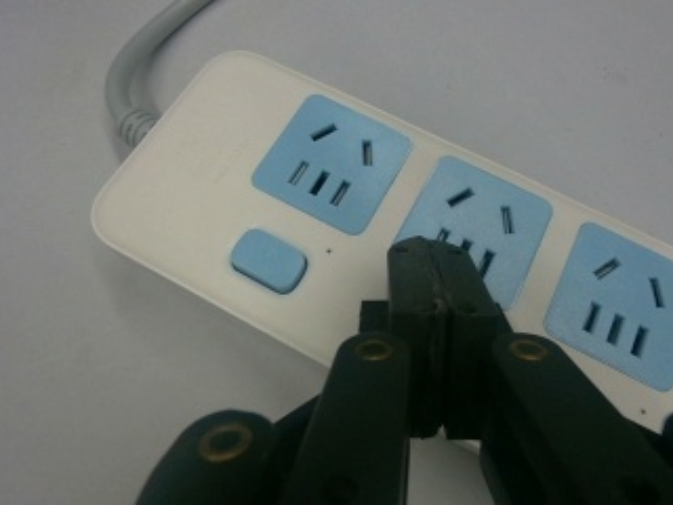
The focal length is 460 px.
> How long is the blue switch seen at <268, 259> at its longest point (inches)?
0.7 in.
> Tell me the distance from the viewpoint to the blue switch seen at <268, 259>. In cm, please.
11.3 cm.
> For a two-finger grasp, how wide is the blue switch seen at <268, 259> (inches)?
0.5 in.
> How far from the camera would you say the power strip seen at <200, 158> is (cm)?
12.3 cm.
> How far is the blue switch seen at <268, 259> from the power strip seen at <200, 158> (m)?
0.036 m.
